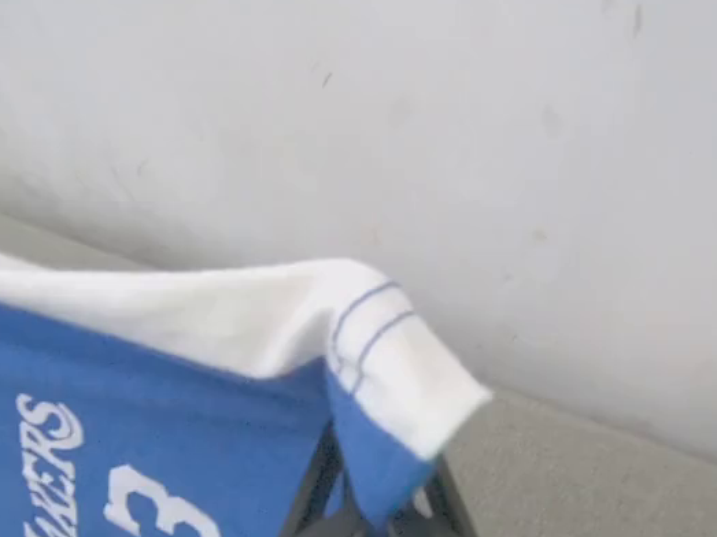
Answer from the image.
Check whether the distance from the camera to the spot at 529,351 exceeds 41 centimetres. Yes
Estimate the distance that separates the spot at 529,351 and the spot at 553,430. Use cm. The distance is about 14 centimetres.
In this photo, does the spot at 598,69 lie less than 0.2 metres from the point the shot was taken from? No
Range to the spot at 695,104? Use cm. The depth is 35 centimetres.
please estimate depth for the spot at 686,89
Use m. I'd estimate 0.35 metres.
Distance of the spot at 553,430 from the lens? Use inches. About 16 inches.
